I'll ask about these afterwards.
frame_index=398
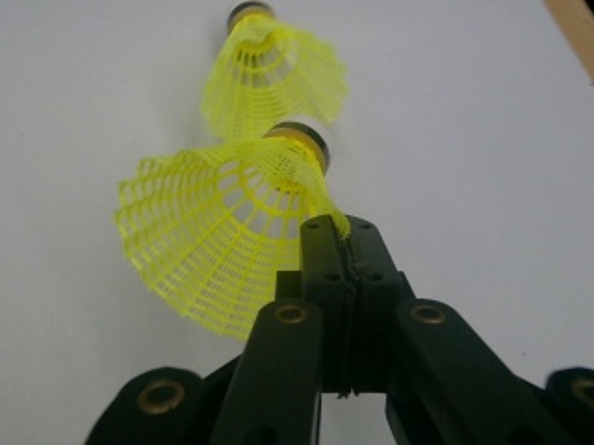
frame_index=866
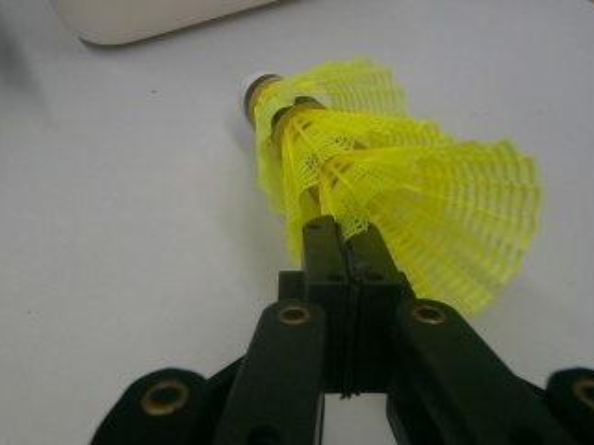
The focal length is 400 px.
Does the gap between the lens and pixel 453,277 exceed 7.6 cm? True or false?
True
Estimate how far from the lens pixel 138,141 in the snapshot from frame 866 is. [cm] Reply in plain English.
It's about 20.2 cm away.
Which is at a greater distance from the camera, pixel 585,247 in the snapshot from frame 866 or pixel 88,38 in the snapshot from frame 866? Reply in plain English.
Pixel 88,38 in the snapshot from frame 866 is more distant.
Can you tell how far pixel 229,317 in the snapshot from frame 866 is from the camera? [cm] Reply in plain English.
Roughly 14.3 cm.
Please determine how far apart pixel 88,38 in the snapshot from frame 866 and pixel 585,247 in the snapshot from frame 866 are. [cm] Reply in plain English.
It's about 27.9 cm.
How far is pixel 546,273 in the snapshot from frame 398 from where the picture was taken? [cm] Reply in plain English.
23.0 cm, roughly.
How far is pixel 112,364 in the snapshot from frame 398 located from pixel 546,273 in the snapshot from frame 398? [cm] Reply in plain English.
Somewhere around 22.9 cm.
